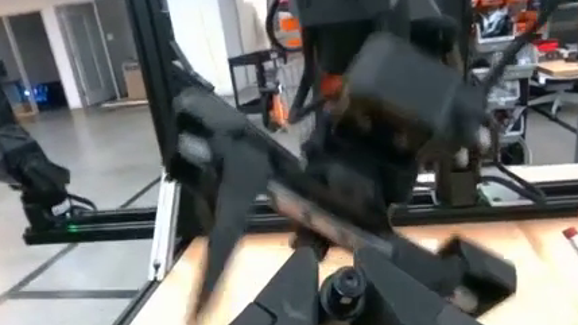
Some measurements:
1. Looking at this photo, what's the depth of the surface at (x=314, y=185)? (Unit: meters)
0.218
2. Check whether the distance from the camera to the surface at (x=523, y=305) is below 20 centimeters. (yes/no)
no
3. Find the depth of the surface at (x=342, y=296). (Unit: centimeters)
8.7
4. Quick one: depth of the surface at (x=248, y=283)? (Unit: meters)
0.479
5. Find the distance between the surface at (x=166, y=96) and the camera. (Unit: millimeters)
556
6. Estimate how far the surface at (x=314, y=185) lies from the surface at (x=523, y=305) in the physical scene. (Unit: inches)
11.0
